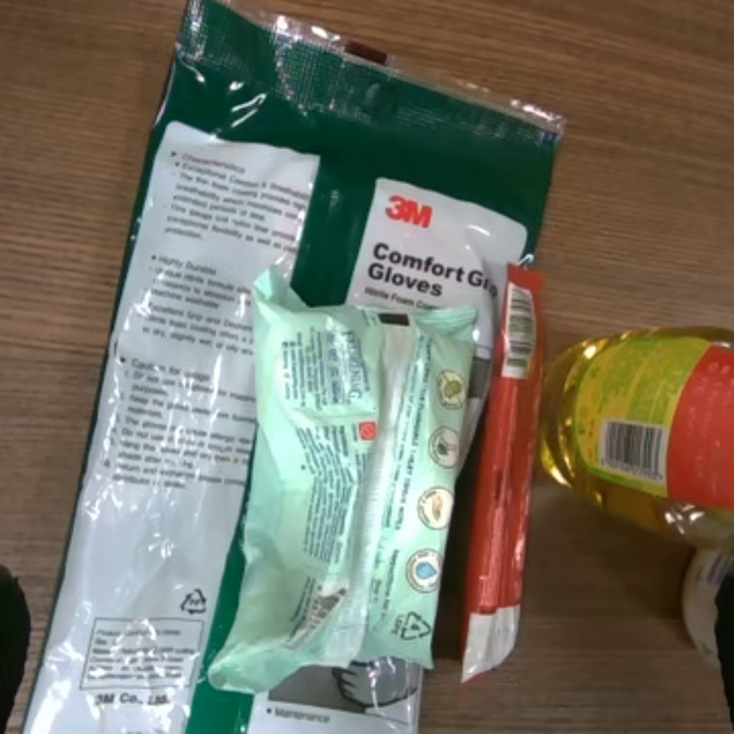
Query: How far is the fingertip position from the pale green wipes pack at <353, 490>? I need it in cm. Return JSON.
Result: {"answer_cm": 9.6}
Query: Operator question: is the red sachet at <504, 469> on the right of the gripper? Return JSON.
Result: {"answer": true}
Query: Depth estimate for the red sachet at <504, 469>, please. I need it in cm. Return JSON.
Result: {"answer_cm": 23.2}
